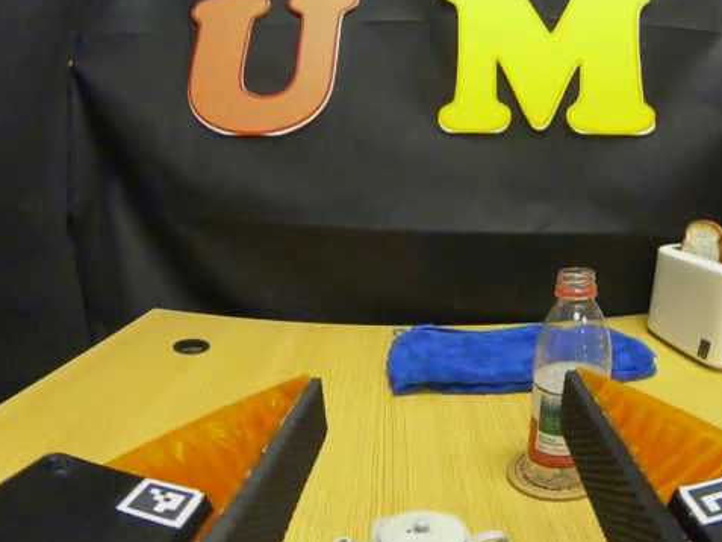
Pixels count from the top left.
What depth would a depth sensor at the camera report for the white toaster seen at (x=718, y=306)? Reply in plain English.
That's 47.1cm.

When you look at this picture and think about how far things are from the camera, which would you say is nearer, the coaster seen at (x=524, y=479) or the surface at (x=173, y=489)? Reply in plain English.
Looks like the surface at (x=173, y=489).

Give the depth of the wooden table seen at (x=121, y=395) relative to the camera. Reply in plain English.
Its depth is about 49.8cm.

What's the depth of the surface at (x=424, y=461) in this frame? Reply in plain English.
The surface at (x=424, y=461) sits about 41.5cm away.

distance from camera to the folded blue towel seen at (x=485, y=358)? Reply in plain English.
Maybe 57.2cm.

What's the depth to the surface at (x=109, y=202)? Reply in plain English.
Roughly 82.1cm.

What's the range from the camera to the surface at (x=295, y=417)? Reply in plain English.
It's roughly 13.0cm from the lens.

